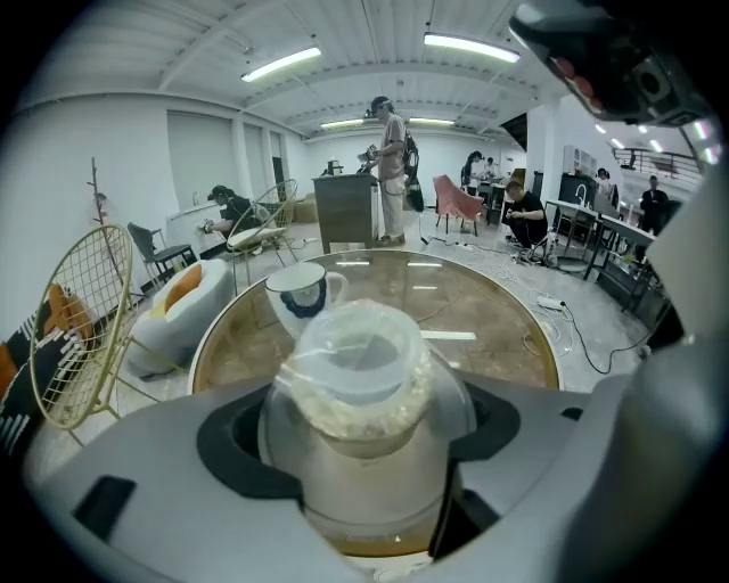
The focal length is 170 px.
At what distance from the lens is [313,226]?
11.184ft

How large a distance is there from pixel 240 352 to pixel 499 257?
7.464ft

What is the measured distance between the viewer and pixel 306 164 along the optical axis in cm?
516.5

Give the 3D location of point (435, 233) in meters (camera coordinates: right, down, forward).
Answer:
(1.129, -0.837, 2.469)

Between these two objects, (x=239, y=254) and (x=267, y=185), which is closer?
(x=239, y=254)

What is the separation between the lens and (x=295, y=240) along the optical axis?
2.475 m

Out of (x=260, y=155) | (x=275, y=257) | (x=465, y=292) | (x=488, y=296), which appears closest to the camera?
(x=488, y=296)

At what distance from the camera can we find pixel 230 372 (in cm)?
23.9

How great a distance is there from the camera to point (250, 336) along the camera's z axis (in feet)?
1.028

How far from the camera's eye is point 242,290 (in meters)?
1.255

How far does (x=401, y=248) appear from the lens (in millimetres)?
1904

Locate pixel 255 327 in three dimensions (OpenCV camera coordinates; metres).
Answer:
(-0.230, 0.085, 0.332)

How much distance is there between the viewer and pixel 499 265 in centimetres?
145.2

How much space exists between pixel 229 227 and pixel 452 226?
3568 millimetres

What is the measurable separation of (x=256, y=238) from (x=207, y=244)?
2.235 meters

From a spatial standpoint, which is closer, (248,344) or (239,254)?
(248,344)

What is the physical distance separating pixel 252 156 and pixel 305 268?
511.0 cm
